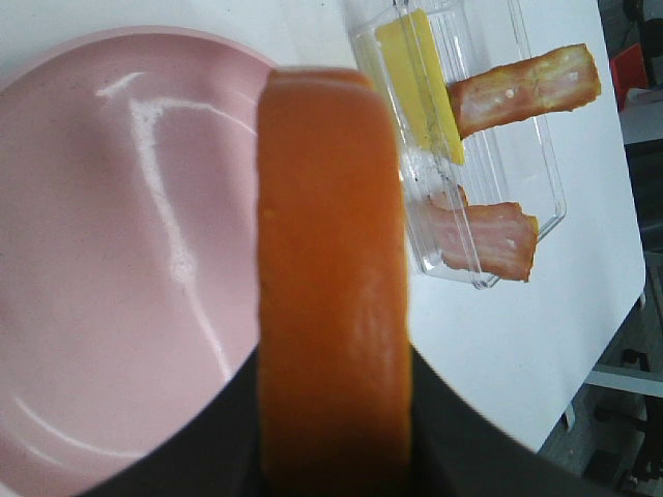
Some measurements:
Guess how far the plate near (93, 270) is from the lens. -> 21.3 cm
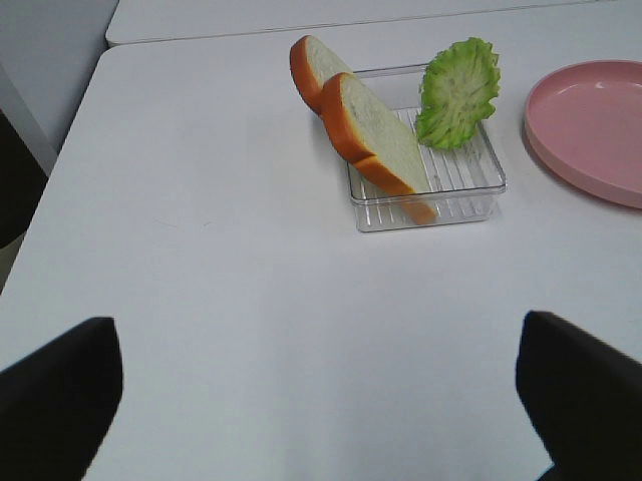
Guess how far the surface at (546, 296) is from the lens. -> 39.8 cm
